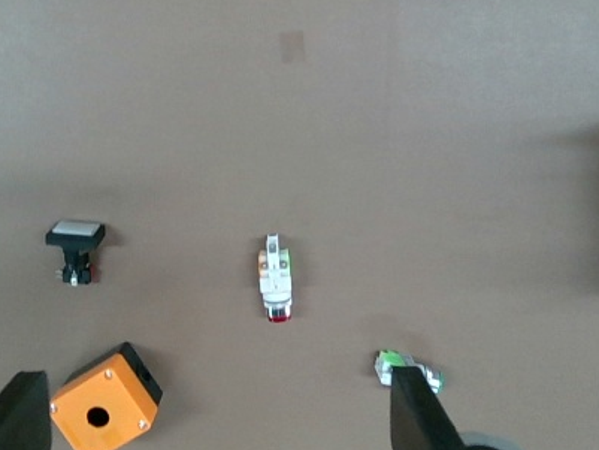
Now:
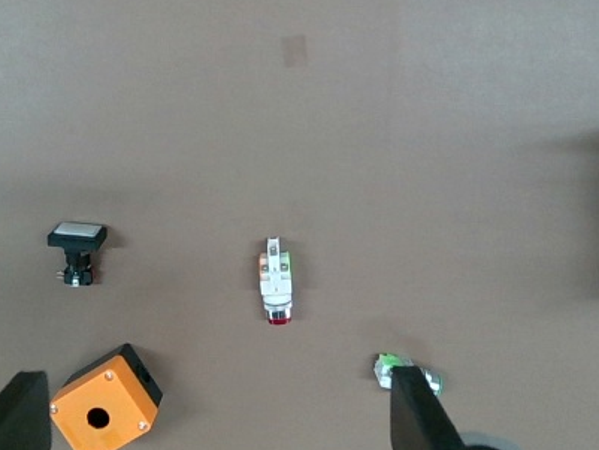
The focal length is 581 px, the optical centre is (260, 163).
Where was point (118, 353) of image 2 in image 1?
[118, 352]
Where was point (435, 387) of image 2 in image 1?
[436, 384]
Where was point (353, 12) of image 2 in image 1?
[351, 7]
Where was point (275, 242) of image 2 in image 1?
[274, 240]
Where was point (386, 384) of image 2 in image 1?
[386, 381]
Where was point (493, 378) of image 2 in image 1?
[495, 375]
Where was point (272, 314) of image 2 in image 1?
[272, 312]
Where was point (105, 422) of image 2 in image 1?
[105, 421]
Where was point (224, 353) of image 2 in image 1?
[224, 351]
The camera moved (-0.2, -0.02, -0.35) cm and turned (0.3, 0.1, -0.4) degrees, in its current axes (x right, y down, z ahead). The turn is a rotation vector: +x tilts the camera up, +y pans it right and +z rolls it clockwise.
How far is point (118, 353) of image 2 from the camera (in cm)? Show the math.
In image 1: (118, 352)
Lens distortion: small
With the camera's turn undone = (118, 352) rotated by (-0.3, -0.1, 0.4) degrees = (115, 354)
Shift in x = 115 - 118 = -3 px, too small to triangulate
Depth by eye ≈ 57.6 cm
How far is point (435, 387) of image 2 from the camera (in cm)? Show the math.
In image 1: (436, 384)
Lens distortion: small
With the camera's turn undone = (436, 384) rotated by (-0.3, -0.1, 0.4) degrees = (434, 389)
Shift in y = 389 - 387 = 2 px, too small to triangulate
Depth by eye ≈ 57.6 cm
